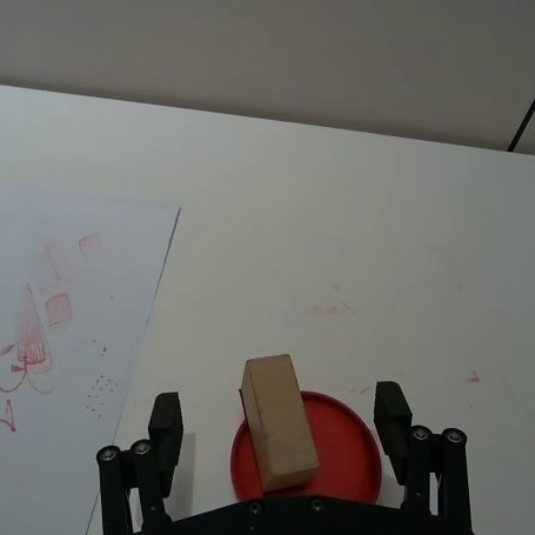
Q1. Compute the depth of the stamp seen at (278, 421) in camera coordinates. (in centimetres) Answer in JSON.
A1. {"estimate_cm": 19.3}

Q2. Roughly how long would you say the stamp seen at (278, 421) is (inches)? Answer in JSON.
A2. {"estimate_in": 2.2}

